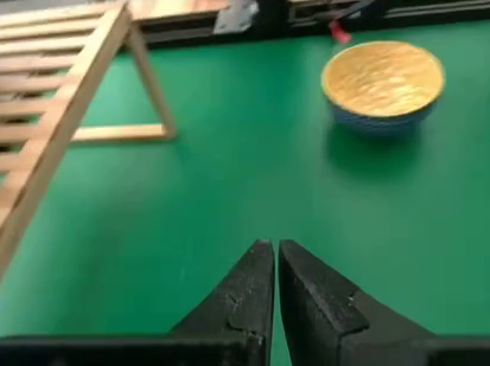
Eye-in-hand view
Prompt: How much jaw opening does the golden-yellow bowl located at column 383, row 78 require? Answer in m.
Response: 0.117m.

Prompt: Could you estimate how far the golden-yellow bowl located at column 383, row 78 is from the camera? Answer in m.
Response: 0.442m.

